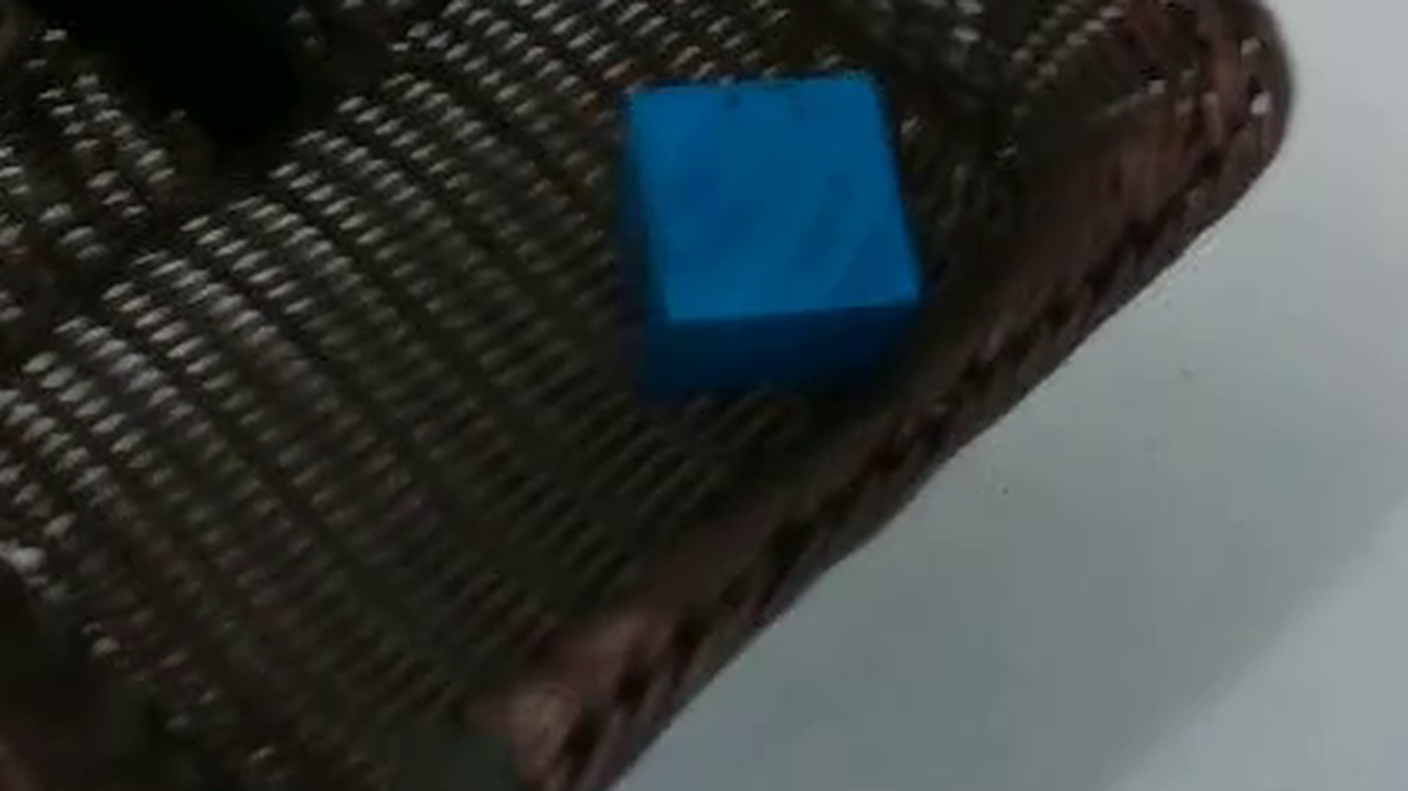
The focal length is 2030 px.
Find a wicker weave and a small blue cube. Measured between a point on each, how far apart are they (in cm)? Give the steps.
Wicker weave: at (178, 472), depth ≈ 46.5 cm
Small blue cube: at (772, 255), depth ≈ 42.5 cm
Gap in the image plane ≈ 13.8 cm
Depth gap = 46.5 − 42.5 = 4.0 cm
Distance = √(gap in the image plane² + depth gap²) = √(13.8² + 4.0²) = 14.4 cm
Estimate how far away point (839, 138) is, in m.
0.43
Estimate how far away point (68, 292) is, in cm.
48.0
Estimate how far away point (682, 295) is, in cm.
42.2
